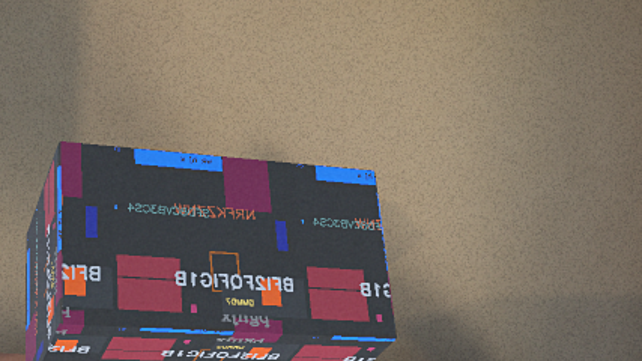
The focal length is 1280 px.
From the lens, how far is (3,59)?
0.602 metres

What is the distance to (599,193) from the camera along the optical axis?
1.987 ft

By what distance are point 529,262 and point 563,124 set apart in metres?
0.067

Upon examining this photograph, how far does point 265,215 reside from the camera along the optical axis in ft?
1.538

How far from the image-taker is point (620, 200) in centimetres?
60.6

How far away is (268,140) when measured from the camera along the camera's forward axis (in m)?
0.603

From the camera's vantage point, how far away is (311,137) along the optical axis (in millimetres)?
603

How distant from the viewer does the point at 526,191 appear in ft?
1.984

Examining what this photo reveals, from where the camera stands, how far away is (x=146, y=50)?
0.604m

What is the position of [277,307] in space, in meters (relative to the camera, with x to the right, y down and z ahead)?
(-0.015, 0.045, 0.452)

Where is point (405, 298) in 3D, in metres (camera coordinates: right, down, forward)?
(0.039, 0.055, 0.600)
